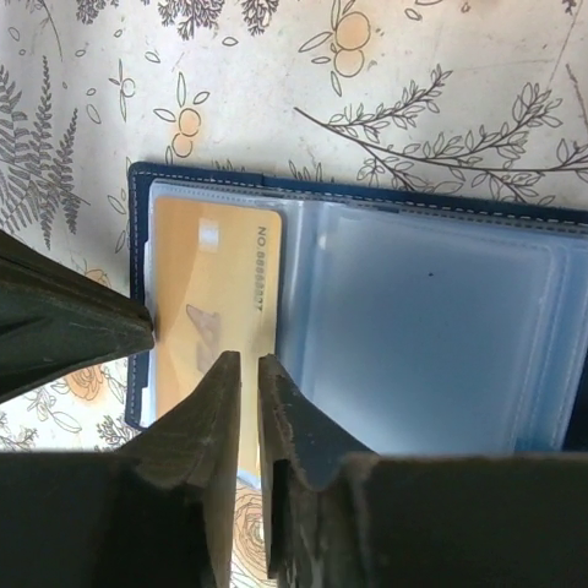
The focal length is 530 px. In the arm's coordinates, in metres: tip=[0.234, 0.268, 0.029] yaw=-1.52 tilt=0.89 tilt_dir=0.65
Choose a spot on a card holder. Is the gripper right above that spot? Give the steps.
Card holder: at (446, 268)
Where the gripper would land: (248, 365)
Offset right in the image ≈ 0.050 m
Offset up in the image ≈ 0.030 m
Image right, in the arm's axes = (cos(yaw), sin(yaw)) = (cos(-1.52), sin(-1.52)) = (0.051, -0.999)
Image up, in the arm's axes = (-sin(yaw), cos(yaw)) = (0.999, 0.051)
Move = offset right × image right + offset up × image up = 0.050 × (0.051, -0.999) + 0.030 × (0.999, 0.051) = (0.033, -0.048) m
New position = tip + move = (0.234, 0.268) + (0.033, -0.048) = (0.267, 0.220) m
Length of the move = √(0.033² + (-0.048)²) = 0.058 m
Lined up (within 0.02 m)? 0.058 ≥ 0.02, so no
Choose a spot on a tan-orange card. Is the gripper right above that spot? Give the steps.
Tan-orange card: at (214, 239)
Where the gripper would land: (248, 365)
Offset right in the image ≈ -0.020 m
Offset up in the image ≈ 0.034 m
Image right, in the arm's axes = (cos(yaw), sin(yaw)) = (cos(-1.52), sin(-1.52)) = (0.051, -0.999)
Image up, in the arm's axes = (-sin(yaw), cos(yaw)) = (0.999, 0.051)
Move = offset right × image right + offset up × image up = -0.020 × (0.051, -0.999) + 0.034 × (0.999, 0.051) = (0.033, 0.022) m
New position = tip + move = (0.234, 0.268) + (0.033, 0.022) = (0.267, 0.290) m
Length of the move = √(0.033² + 0.022²) = 0.040 m
Lined up (within 0.02 m)? 0.040 ≥ 0.02, so no
